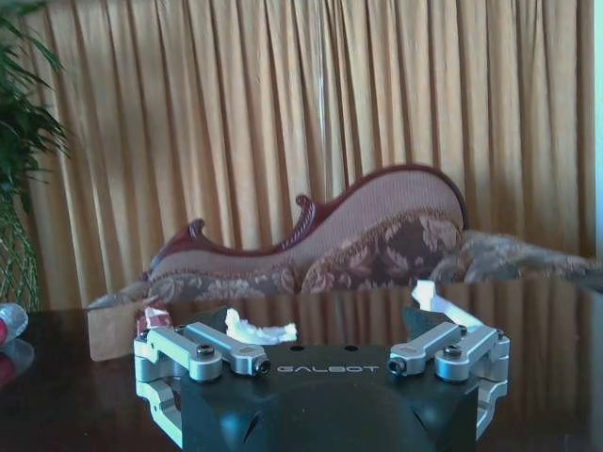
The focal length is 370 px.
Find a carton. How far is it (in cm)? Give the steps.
Location: (118, 330)
Endpoints: (113, 306), (122, 356)
Span in pixels = √((122 - 113)² + (356 - 306)²) = 51 px
Actual span ≈ 7.0 cm
Depth = focal length · actual span / span in pixels = 370 · 7.0 / 51 = 50.8 cm
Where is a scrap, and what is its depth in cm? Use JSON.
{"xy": [258, 330], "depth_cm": 49.3}
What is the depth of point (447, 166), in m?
2.35
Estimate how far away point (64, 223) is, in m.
2.52
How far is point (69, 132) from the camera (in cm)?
244.1
